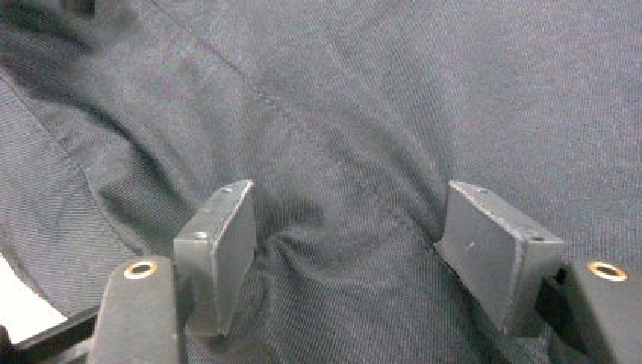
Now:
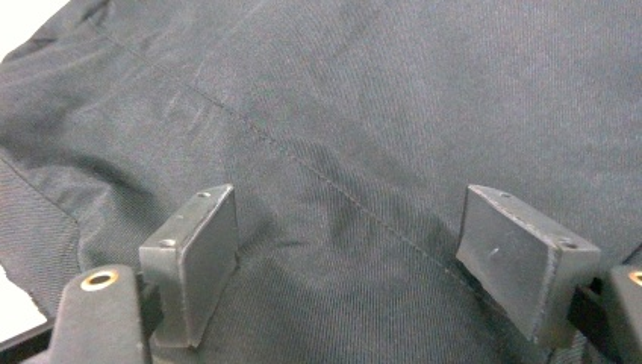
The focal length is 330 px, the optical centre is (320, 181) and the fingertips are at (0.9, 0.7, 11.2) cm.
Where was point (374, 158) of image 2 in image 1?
[391, 143]
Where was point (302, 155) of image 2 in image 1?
[315, 133]
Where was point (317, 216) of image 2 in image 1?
[326, 201]
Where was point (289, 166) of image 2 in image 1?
[302, 143]
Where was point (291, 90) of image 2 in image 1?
[312, 59]
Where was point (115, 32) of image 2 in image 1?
out of view
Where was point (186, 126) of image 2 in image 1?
[194, 84]
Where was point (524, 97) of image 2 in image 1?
[556, 107]
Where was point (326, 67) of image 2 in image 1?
[352, 39]
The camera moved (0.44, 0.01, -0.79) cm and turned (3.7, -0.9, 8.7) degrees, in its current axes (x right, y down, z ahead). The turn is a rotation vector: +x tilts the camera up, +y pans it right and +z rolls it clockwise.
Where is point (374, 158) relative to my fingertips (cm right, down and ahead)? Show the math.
Same point in image 1: (391, 143)
Lens distortion: small
Corrected for the turn = (391, 143) rotated by (-3.7, 0.9, -8.7) degrees = (391, 154)
Disparity in x = 391 - 374 = 17 px
Pixels from centre = 391 - 320 = 71 px
Depth = (focal length * move right - pixels from centre * move ahead) / disparity = (330 * 0.44 - 71 * (-0.79)) / 17 = (145.2 - (-56.09)) / 17 = 201.29 / 17 = 11.8 cm
Right of the camera = (x - centre x) * depth / focal length = (374 - 320) * 11.8 / 330 = 1.9 cm
Down from the camera = (y - centre y) * depth / focal length = (158 - 181) * 11.8 / 330 = -0.8 cm
From the fingertips = (right, down, depth) - fingertips = (1.9, -0.8, 11.8) - (0.9, 0.7, 11.2) = (1.0, -1.5, 0.6) cm
Is that point where the fingertips would close? maybe
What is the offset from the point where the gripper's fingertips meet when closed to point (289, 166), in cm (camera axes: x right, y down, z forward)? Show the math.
Same point in image 1: (302, 143)
Lens distortion: small, but the parallax is too slight for a reliable depth
Estimated depth: about 13.0 cm
Right of the camera = (x - centre x) * depth / focal length = (289 - 320) * 13.0 / 330 = -1.2 cm
Down from the camera = (y - centre y) * depth / focal length = (166 - 181) * 13.0 / 330 = -0.6 cm
From the fingertips = (right, down, depth) - fingertips = (-1.2, -0.6, 13.0) - (0.9, 0.7, 11.2) = (-2.1, -1.3, 1.8) cm
Is that point where the fingertips would close? no
